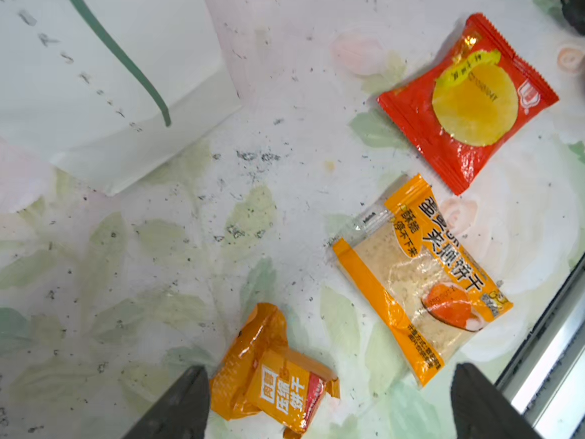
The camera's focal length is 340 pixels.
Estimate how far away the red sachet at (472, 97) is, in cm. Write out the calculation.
Physical size ~ 9.8 cm
Endpoints: (416, 147), (519, 57)
Size in the image = sqrt((519 - 416)**2 + (147 - 57)**2) = 137 px
Depth = focal length * physical size / size in the image = 340 * 9.8 / 137 = 24.3 cm
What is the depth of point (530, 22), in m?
0.27
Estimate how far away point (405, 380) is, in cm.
21.6
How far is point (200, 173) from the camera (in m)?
0.24
